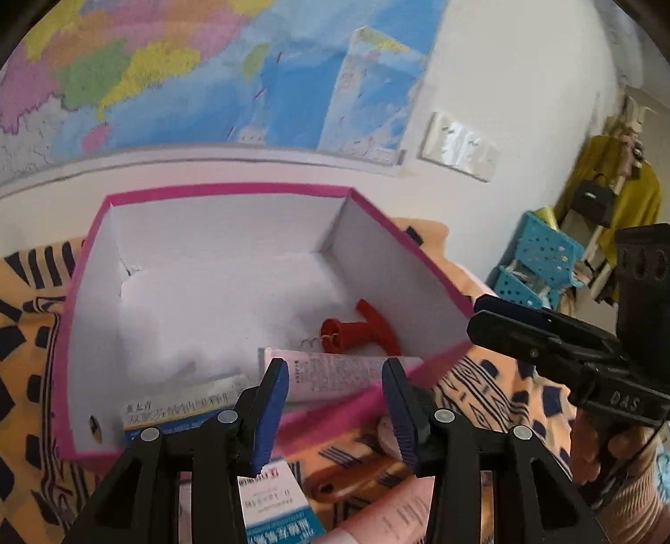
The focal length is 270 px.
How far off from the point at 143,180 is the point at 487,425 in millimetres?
486

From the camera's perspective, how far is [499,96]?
1.321ft

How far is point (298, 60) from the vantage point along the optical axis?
0.812 ft

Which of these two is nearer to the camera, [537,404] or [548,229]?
[537,404]

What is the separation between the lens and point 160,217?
0.810 ft

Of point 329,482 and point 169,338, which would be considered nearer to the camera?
point 329,482

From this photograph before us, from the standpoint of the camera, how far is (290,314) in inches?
11.64

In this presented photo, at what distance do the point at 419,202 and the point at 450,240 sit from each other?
0.612 ft

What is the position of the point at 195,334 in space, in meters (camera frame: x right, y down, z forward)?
(-0.138, 0.060, 0.239)

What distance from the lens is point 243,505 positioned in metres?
0.121

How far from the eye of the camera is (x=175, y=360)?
8.32 inches

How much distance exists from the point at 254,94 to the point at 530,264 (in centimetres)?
94.4

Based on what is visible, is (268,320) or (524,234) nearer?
(268,320)

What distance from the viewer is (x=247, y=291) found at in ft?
0.986

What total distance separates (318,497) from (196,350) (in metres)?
0.170

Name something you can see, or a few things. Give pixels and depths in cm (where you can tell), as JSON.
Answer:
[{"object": "orange patterned cloth", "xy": [21, 382]}, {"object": "map", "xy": [202, 64]}, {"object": "pale pink tube", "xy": [335, 376], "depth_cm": 22.7}, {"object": "pink box", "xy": [422, 268], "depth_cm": 27.1}]

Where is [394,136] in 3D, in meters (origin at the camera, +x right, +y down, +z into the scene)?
(0.091, -0.210, 0.378)

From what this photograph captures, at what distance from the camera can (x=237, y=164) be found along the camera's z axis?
11.86 inches
